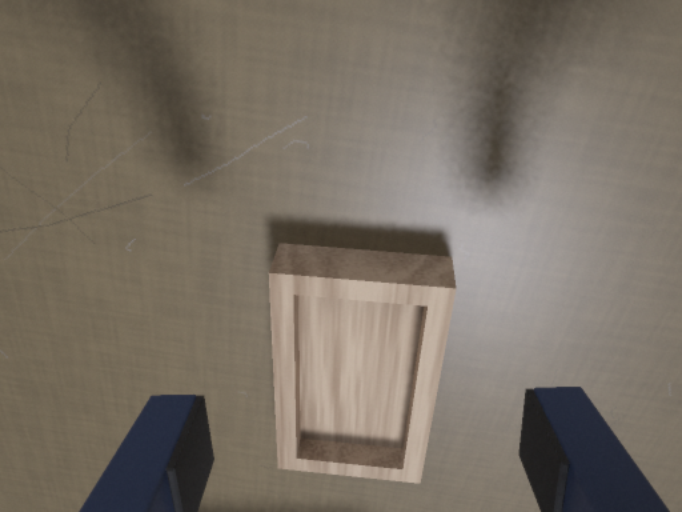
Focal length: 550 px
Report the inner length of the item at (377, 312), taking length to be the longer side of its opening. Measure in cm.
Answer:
6.6 cm
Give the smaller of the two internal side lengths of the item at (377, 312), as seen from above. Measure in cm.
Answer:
3.4 cm
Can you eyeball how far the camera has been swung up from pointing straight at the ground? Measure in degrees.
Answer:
34 deg
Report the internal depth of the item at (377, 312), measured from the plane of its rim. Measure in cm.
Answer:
0.8 cm
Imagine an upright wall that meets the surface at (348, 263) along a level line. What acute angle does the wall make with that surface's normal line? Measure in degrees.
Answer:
90 deg
